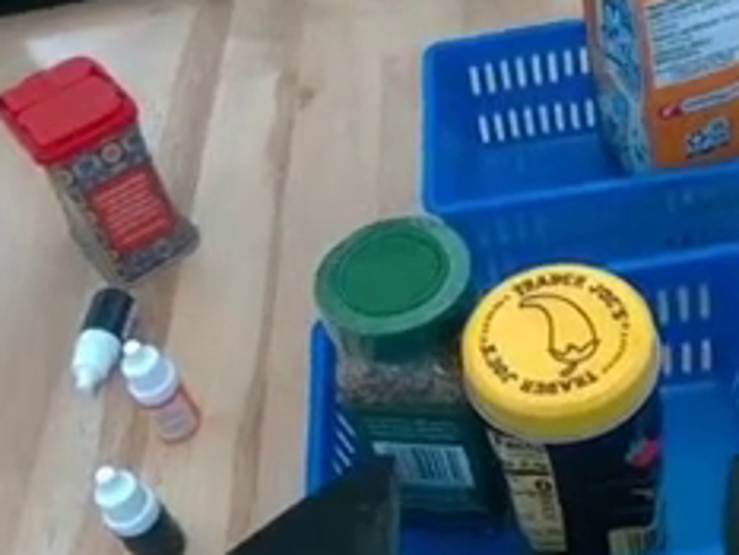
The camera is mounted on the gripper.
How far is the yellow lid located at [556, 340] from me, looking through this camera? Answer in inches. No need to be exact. about 10 in
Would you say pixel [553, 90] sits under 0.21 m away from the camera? no
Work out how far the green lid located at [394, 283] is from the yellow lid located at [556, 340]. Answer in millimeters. about 51 mm
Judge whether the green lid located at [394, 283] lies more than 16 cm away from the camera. yes
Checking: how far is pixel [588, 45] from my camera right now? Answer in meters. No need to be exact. about 0.42 m
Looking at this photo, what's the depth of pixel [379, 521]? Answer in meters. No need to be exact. about 0.09 m
